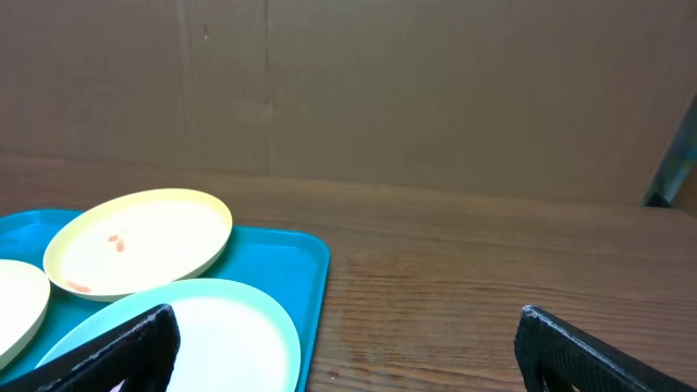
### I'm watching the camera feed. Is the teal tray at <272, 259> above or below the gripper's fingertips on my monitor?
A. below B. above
B

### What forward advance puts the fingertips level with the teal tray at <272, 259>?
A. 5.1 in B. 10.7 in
B

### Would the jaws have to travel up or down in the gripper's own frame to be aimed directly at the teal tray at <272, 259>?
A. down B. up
A

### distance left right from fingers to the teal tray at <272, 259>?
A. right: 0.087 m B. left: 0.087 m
B

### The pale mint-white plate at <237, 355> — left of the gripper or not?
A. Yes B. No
A

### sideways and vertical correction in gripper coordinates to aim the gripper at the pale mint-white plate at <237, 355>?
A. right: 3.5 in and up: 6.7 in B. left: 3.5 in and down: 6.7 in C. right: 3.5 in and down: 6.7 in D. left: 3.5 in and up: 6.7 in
B

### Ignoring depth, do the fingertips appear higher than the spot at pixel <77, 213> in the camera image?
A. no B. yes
A

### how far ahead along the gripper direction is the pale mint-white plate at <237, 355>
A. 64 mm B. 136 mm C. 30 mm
B

